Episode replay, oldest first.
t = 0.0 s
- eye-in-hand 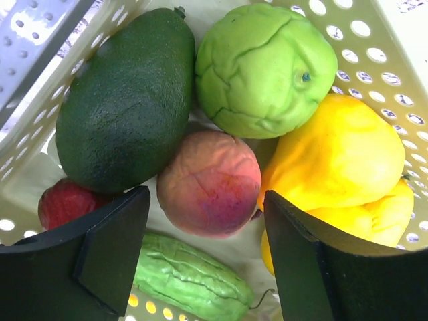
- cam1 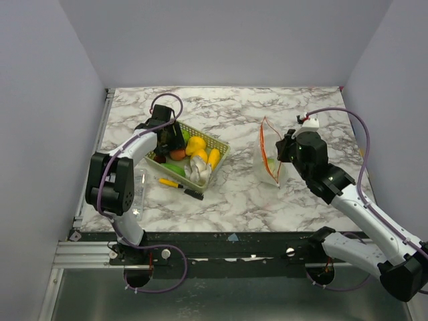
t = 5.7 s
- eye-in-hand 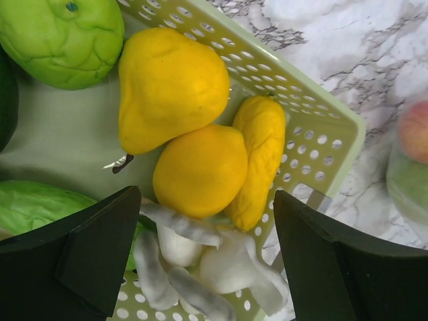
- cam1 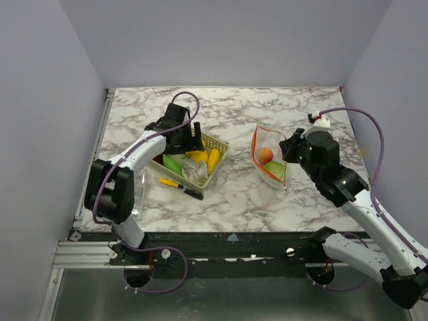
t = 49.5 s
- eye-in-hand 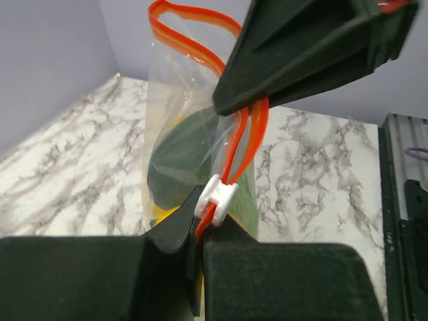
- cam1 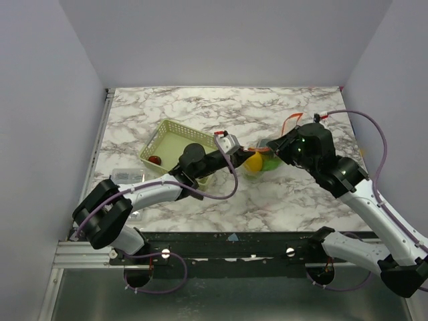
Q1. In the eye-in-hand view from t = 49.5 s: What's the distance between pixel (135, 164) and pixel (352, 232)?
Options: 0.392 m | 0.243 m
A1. 0.392 m

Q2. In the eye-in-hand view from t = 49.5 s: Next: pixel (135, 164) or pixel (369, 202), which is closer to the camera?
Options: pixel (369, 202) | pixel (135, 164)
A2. pixel (369, 202)

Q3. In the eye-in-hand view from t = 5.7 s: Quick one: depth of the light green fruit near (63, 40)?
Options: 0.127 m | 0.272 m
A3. 0.127 m

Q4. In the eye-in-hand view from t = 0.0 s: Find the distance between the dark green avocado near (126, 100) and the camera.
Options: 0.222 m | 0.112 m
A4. 0.112 m

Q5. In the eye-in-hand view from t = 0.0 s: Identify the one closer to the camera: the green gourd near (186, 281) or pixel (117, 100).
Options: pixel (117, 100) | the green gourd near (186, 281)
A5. pixel (117, 100)

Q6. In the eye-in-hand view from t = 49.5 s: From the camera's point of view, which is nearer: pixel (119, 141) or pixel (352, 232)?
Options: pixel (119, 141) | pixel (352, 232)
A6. pixel (352, 232)

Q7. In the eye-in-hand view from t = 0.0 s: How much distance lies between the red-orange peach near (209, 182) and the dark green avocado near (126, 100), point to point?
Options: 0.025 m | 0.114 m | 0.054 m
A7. 0.054 m

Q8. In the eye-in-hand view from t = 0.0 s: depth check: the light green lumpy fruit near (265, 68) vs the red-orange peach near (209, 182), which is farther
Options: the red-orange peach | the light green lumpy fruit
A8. the red-orange peach

